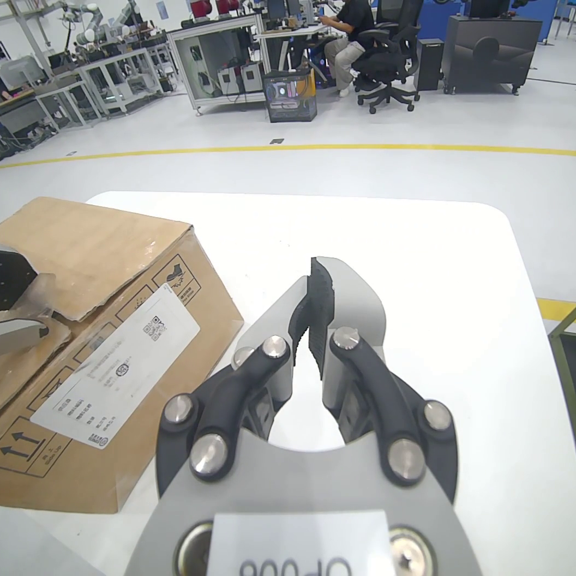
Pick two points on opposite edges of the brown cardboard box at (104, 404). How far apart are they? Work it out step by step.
True size ≈ 29.0 cm
Edge pixels: (97, 512), (118, 210)
Size in pixels = √((118 - 97)² + (512 - 210)²) = 303 px
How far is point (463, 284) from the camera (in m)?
0.355
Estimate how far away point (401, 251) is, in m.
0.412
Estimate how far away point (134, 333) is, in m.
0.209
